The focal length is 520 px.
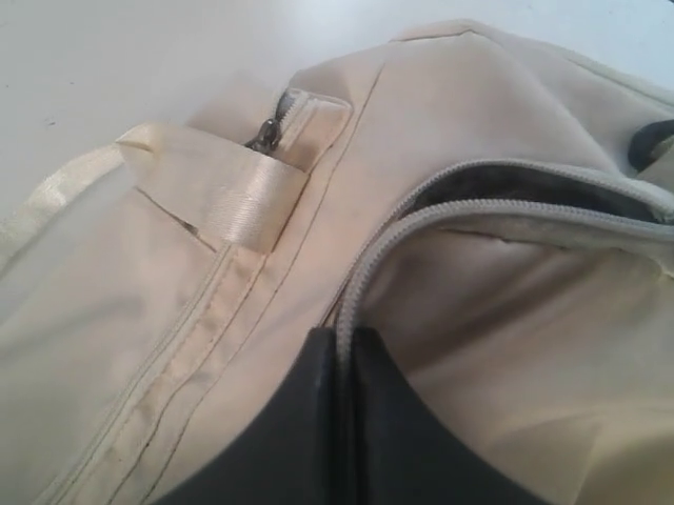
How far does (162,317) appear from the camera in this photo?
0.767 ft

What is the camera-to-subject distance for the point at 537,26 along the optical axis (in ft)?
1.437

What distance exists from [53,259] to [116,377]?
11.7 centimetres

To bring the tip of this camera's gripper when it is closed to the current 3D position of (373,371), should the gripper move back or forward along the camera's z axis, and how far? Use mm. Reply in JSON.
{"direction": "back", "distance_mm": 26}

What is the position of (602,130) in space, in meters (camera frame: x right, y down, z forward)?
(0.103, -0.038, 0.201)

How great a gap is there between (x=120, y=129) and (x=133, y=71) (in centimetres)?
5.2

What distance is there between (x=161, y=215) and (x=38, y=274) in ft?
0.333

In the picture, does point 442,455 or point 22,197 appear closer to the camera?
point 442,455

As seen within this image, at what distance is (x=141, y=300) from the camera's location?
24.9cm

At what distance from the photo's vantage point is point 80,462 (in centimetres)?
21.9

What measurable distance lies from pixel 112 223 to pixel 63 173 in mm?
73

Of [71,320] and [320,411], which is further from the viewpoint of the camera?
[71,320]

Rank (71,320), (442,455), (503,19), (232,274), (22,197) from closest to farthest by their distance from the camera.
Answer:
(442,455), (232,274), (71,320), (22,197), (503,19)

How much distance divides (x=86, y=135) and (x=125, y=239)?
0.393 ft

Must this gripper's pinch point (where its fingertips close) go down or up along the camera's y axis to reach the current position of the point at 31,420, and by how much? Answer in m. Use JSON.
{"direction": "down", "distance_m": 0.056}

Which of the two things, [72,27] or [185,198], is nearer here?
[185,198]

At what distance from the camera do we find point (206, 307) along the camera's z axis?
0.216 meters

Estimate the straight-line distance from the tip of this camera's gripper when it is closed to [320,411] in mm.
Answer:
38

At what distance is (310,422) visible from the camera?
7.9 centimetres

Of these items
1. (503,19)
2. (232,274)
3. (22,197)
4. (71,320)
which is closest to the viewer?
(232,274)

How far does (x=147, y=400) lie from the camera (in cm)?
21.3

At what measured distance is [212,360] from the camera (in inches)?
8.13

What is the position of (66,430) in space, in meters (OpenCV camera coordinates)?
(-0.118, 0.089, 0.231)

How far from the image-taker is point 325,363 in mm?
98

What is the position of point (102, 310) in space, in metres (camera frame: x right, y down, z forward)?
(-0.116, 0.041, 0.260)

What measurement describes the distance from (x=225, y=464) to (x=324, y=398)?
0.075 ft

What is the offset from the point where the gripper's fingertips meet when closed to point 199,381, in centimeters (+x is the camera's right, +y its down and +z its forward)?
(-5.5, 2.8, 8.6)
